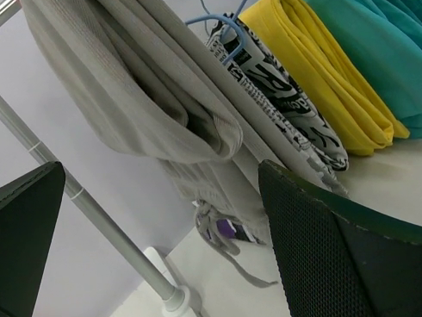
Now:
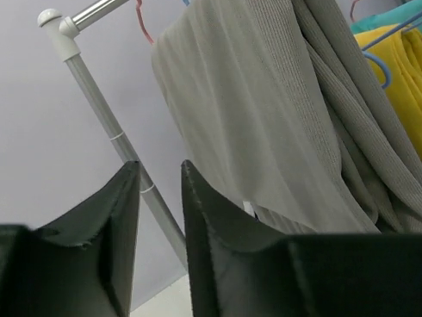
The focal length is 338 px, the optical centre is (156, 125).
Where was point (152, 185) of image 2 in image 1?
[81, 190]
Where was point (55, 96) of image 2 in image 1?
out of view
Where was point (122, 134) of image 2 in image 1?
[39, 144]
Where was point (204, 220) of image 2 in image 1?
on the gripper
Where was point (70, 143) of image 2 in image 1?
[5, 165]
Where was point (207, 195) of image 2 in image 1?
on the gripper
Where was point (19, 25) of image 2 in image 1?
out of view
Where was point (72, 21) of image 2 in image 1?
out of view
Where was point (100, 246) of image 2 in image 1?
on the gripper
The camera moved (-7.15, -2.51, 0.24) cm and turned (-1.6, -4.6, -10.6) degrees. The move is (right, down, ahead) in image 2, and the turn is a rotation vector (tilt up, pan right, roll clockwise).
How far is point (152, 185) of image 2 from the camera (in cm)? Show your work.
Same point in image 1: (81, 190)
Lens distortion: small
With the camera's turn undone = (81, 190) rotated by (1.6, 4.6, 10.6) degrees = (100, 167)
Disparity in x = 100 - 152 = -52 px
Pixels from centre = 100 - 156 = -56 px
Depth = (focal length × move right - pixels from centre × move ahead) / disparity = (338 × (-7.15) - (-56) × 0.24) / (-52) = (-2416.7 - (-13.44)) / (-52) = -2403.26 / (-52) = 46.2 cm
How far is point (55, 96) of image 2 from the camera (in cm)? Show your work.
Same point in image 1: out of view, so can't triangulate
Estimated depth ≈ 60.7 cm
